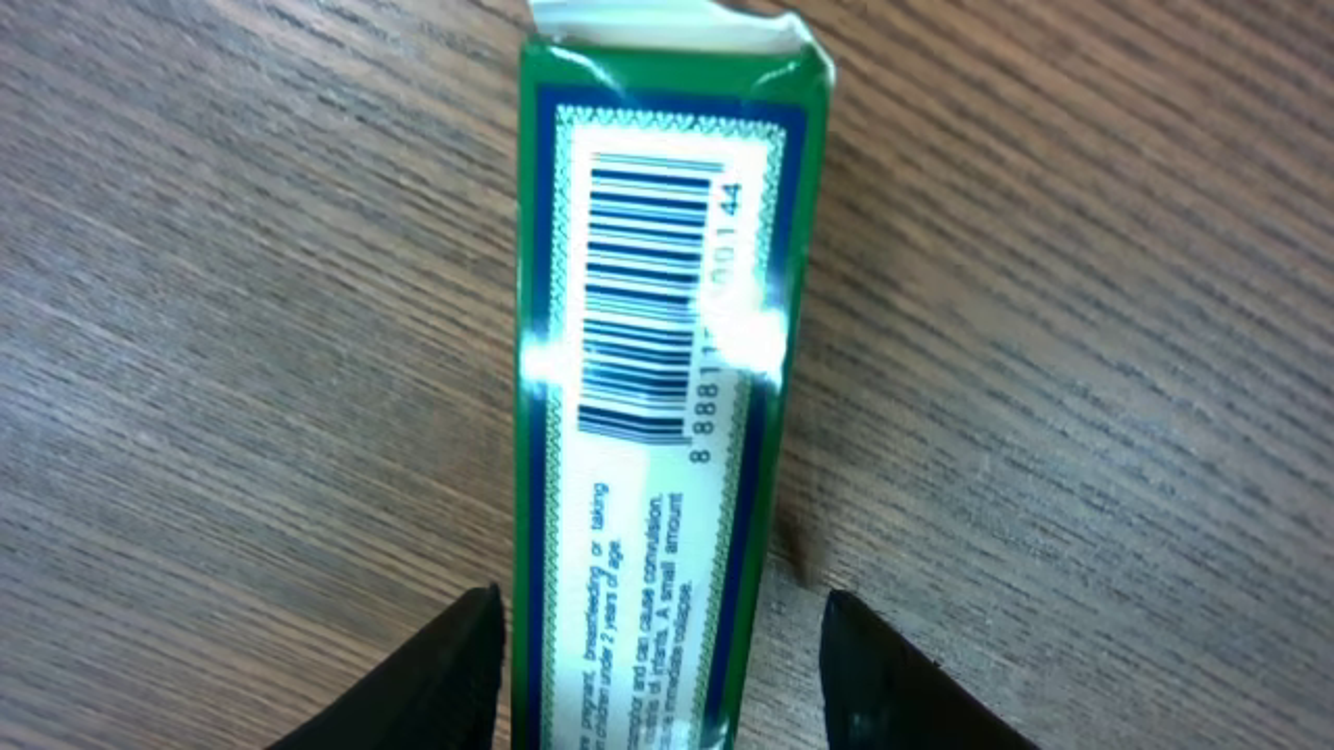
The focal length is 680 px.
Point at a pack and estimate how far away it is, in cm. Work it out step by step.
Position in the image: (634, 451)
Endpoints: (517, 372), (786, 380)
Span in pixels = √((786 − 517)² + (380 − 372)²) = 269 px
Physical span ≈ 2.5 cm
Distance = focal length × physical span / span in pixels = 680 × 2.5 / 269 = 6.3 cm
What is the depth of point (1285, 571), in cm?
10.0
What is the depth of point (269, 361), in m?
0.10
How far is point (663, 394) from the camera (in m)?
0.06
